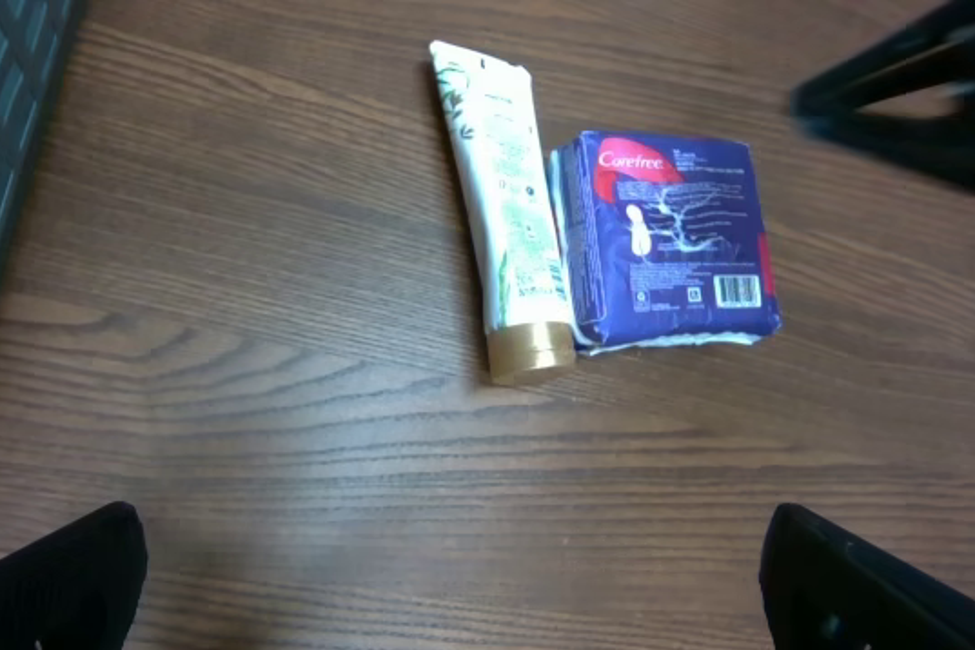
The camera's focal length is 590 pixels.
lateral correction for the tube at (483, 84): right
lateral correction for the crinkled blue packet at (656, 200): right
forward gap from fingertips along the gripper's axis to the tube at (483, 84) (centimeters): 31.6
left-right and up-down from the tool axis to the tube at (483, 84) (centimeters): 2.4 to the right, then 4.8 up
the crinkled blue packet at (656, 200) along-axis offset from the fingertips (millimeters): 266
